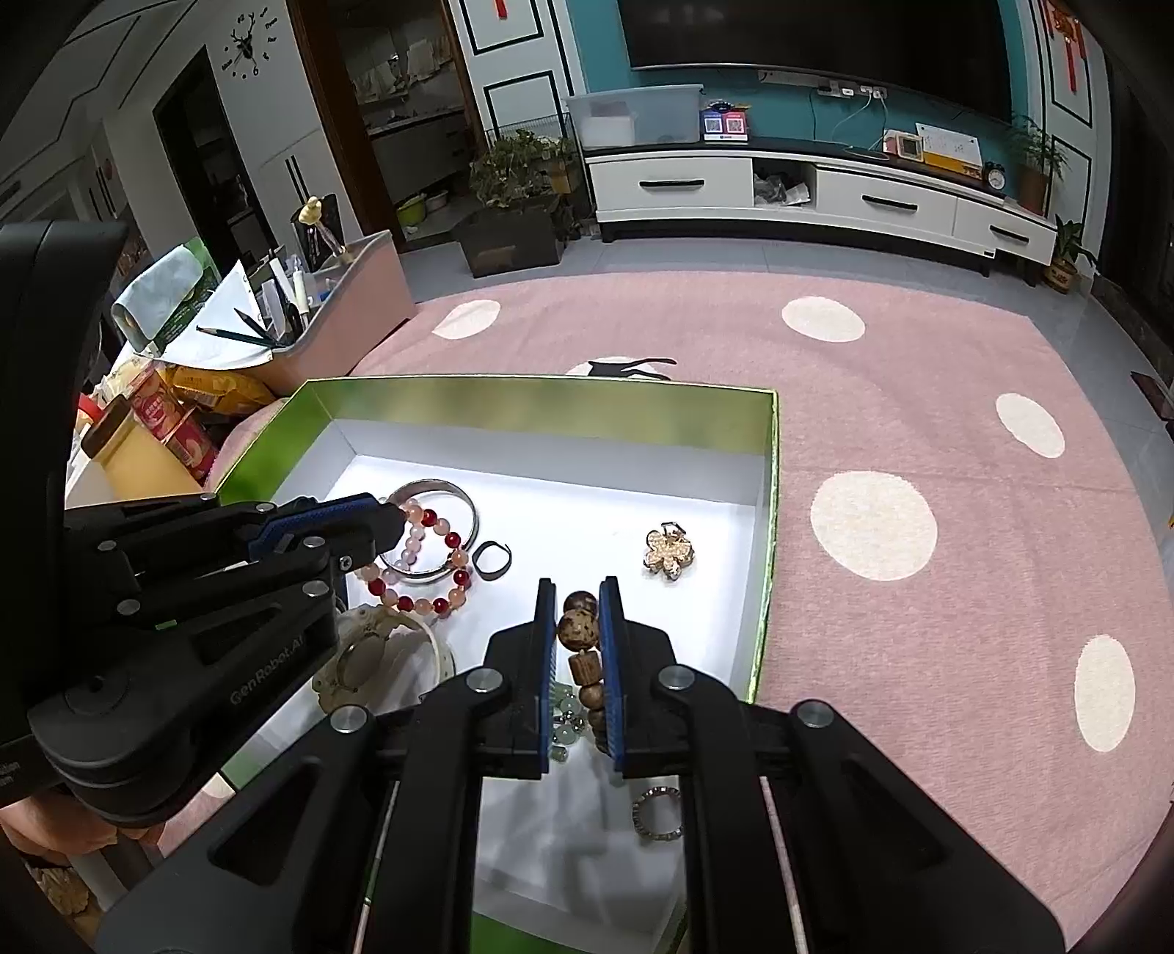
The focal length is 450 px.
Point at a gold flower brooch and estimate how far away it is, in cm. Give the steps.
Position in the image: (670, 555)
Opposite edges: (666, 579), (673, 522)
Size in pixels = sqrt((673 - 666)^2 + (579 - 522)^2) = 57 px
Real size: about 2.5 cm
Distance from the camera = focal length * real size / size in pixels = 450 * 2.5 / 57 = 19.7 cm
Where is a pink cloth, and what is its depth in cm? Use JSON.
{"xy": [918, 412], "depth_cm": 23.4}
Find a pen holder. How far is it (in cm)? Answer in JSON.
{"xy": [353, 294], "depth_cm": 37.6}
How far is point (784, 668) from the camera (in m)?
0.16
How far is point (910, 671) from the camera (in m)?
0.14
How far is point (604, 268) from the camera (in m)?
1.48
